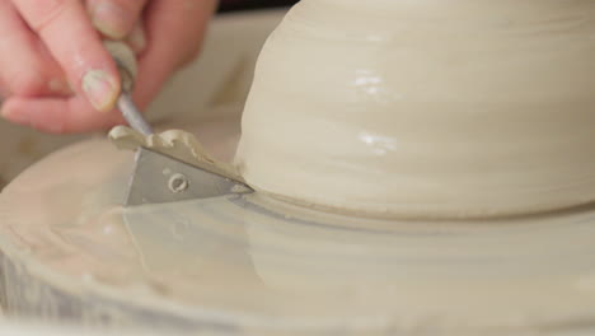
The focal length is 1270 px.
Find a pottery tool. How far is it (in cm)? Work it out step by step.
Location: (158, 164)
Edges: (104, 42), (190, 199)
Size in pixels = √((190 − 104)² + (199 − 42)²) = 179 px
Actual size ≈ 5.6 cm
Distance = focal length × actual size / size in pixels = 1270 × 5.6 / 179 = 39.7 cm
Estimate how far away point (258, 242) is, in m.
0.370
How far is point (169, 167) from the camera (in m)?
0.398
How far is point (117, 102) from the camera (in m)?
0.453
